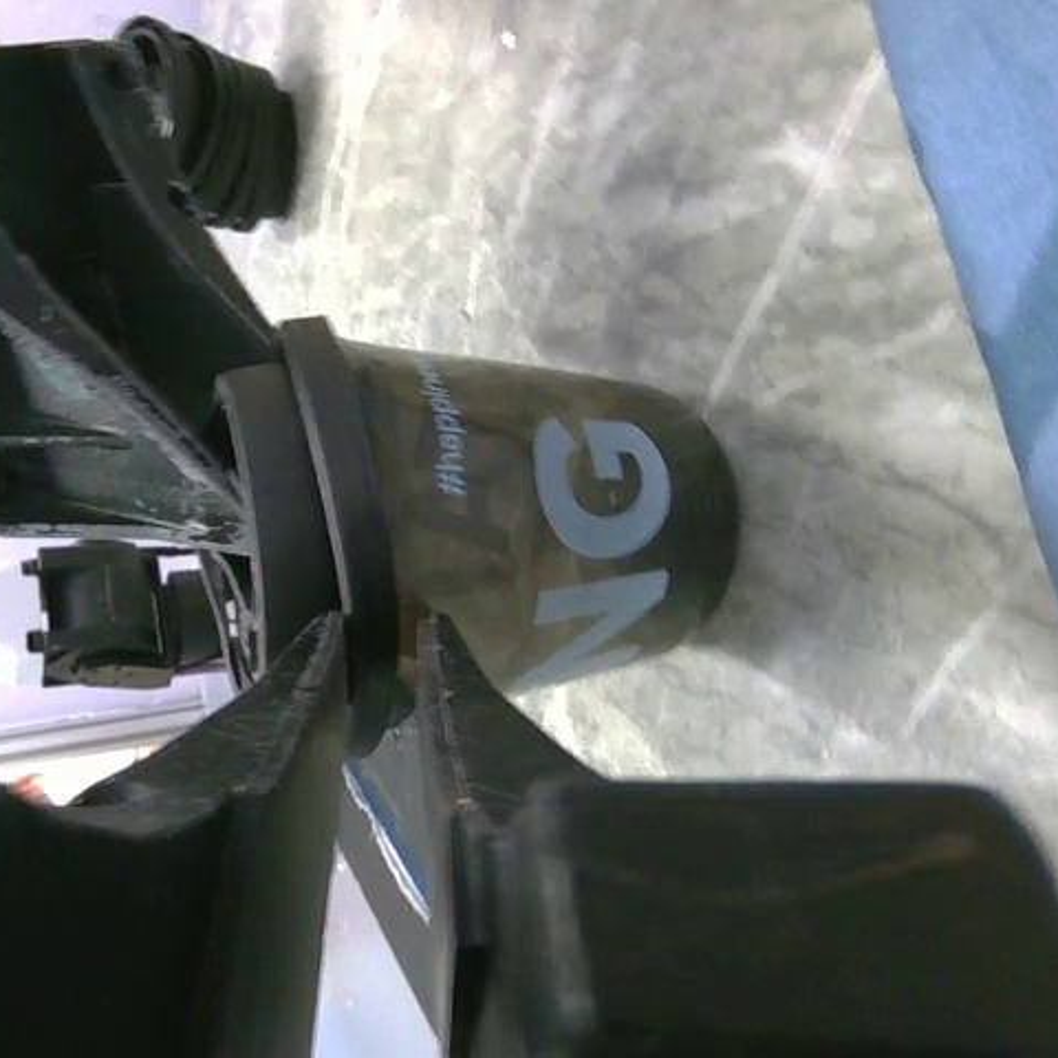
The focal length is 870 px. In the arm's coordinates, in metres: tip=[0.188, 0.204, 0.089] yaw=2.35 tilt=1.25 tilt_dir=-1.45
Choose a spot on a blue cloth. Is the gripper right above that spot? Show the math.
Blue cloth: pixel (997, 78)
Going straight down, the gripper lands at: (504, 612)
Gap right in the image ≈ 0.038 m
Gap up in the image ≈ 0.086 m
Image right, in the arm's axes = (cos(yaw), sin(yaw)) = (cos(2.35), sin(2.35)) = (-0.703, 0.711)
Image up, in the arm's axes = (-sin(yaw), cos(yaw)) = (-0.711, -0.703)
Move = gap right · image right + gap up · image up = 0.038 · (-0.703, 0.711) + 0.086 · (-0.711, -0.703) = (-0.088, -0.033) m
New position = tip + move = (0.188, 0.204) + (-0.088, -0.033) = (0.100, 0.171) m
Length of the move = √((-0.088)² + (-0.033)²) = 0.094 m
Lined up (within 0.02 m)? 0.094 ≥ 0.02, so no
